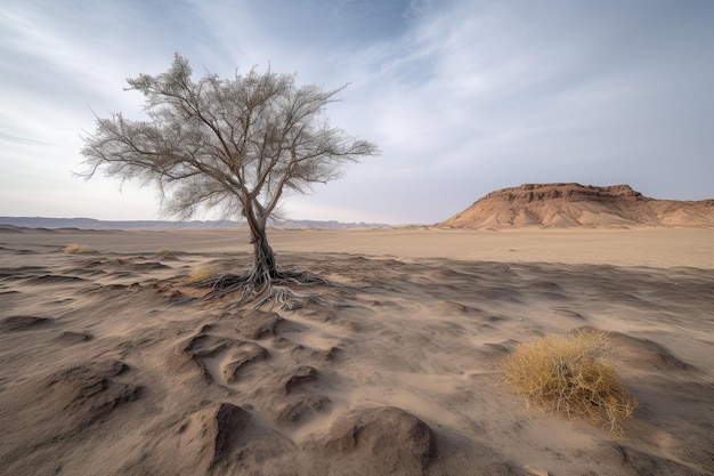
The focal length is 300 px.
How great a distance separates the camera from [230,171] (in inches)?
338

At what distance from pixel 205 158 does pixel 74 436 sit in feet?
23.4

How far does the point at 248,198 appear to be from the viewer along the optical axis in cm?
833

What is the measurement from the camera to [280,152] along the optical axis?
8.68m

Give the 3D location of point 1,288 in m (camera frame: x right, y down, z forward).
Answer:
(-10.24, 1.45, 8.59)

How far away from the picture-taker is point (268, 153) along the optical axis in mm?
8922

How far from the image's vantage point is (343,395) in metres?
3.46

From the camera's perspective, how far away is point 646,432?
2.83 m

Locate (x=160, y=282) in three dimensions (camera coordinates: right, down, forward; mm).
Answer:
(-6207, 1403, 9406)

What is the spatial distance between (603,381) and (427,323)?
2.97 metres

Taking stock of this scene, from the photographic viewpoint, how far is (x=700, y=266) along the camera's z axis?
46.8ft

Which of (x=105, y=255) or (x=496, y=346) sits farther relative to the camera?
(x=105, y=255)

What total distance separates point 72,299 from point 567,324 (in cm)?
1143

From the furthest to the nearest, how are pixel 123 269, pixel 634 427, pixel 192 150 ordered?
pixel 123 269 > pixel 192 150 > pixel 634 427

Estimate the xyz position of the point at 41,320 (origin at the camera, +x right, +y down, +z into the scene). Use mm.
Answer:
(-6176, 1608, 5840)

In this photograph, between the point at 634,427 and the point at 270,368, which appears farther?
the point at 270,368

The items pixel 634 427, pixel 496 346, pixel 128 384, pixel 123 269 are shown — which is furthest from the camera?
pixel 123 269

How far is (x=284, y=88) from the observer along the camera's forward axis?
8430 mm

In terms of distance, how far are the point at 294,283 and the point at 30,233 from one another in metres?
51.5

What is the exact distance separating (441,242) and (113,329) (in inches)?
1201

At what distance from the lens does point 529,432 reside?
9.34ft

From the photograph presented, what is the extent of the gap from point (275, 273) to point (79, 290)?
525 cm

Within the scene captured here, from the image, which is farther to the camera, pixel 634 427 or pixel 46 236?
pixel 46 236
